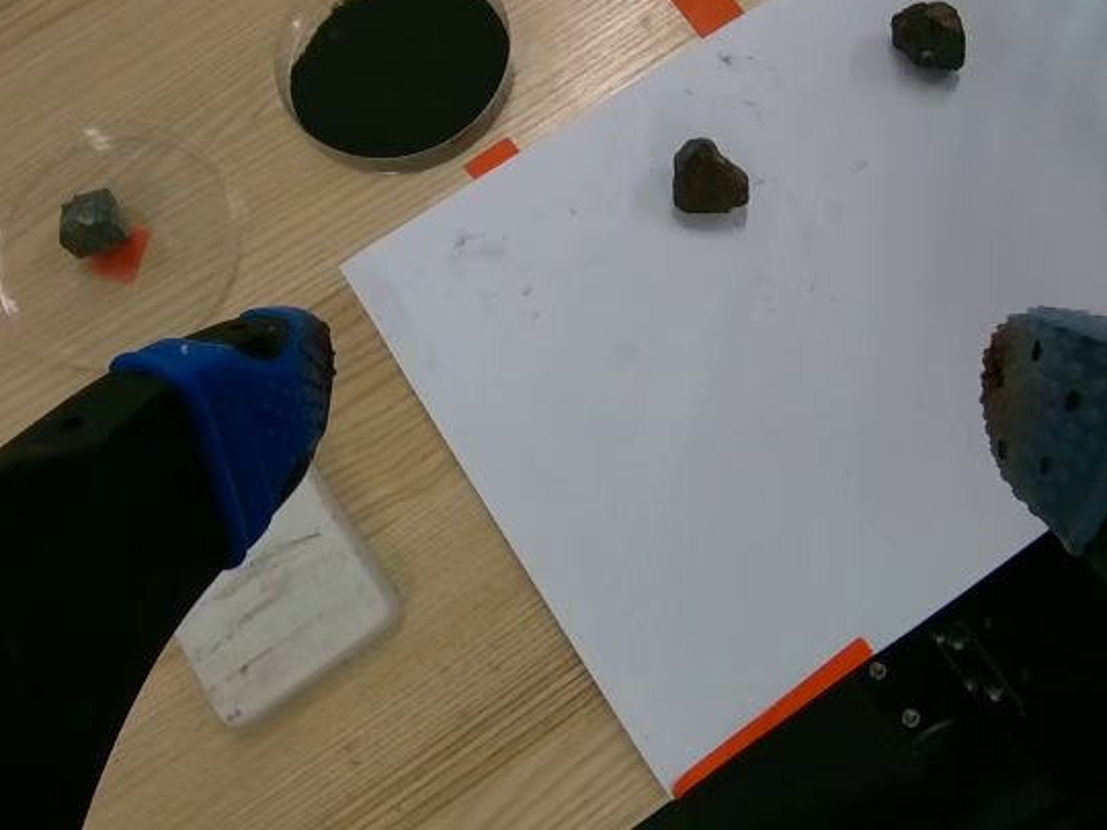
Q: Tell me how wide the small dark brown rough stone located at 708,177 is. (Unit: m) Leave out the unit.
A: 0.025
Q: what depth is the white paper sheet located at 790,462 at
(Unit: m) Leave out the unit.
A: 0.267
